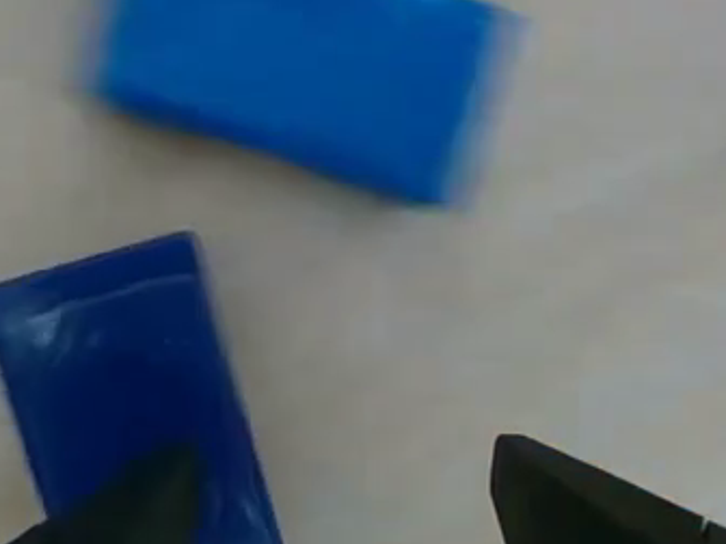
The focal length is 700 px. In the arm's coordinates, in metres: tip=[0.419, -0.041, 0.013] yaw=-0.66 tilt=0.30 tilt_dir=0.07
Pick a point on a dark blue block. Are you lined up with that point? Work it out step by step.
Dark blue block: pixel (132, 417)
Going straight down, the gripper lands at: (302, 423)
Error right in the image ≈ -0.031 m
Error up in the image ≈ 0.007 m
Image right, in the arm's axes = (cos(yaw), sin(yaw)) = (cos(-0.66), sin(-0.66)) = (0.790, -0.613)
Image up, in the arm's axes = (-sin(yaw), cos(yaw)) = (0.613, 0.790)
Move = error right × image right + error up × image up = -0.031 × (0.790, -0.613) + 0.007 × (0.613, 0.790) = (-0.020, 0.025) m
Target = tip + move = (0.419, -0.041) + (-0.020, 0.025) = (0.399, -0.016) m
Distance to move = √((-0.020)² + 0.025²) = 0.032 m
Lined up (within 0.02 m)? 0.032 ≥ 0.02, so no
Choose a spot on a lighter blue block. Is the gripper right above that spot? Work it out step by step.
Lighter blue block: pixel (301, 68)
Going straight down, the gripper lands at: (302, 423)
Error right in the image ≈ -0.005 m
Error up in the image ≈ 0.060 m
Image right, in the arm's axes = (cos(yaw), sin(yaw)) = (cos(-0.66), sin(-0.66)) = (0.790, -0.613)
Image up, in the arm's axes = (-sin(yaw), cos(yaw)) = (0.613, 0.790)
Move = error right × image right + error up × image up = -0.005 × (0.790, -0.613) + 0.060 × (0.613, 0.790) = (0.033, 0.050) m
Target = tip + move = (0.419, -0.041) + (0.033, 0.050) = (0.452, 0.009) m
Distance to move = √(0.033² + 0.050²) = 0.060 m
Lined up (within 0.02 m)? 0.060 ≥ 0.02, so no
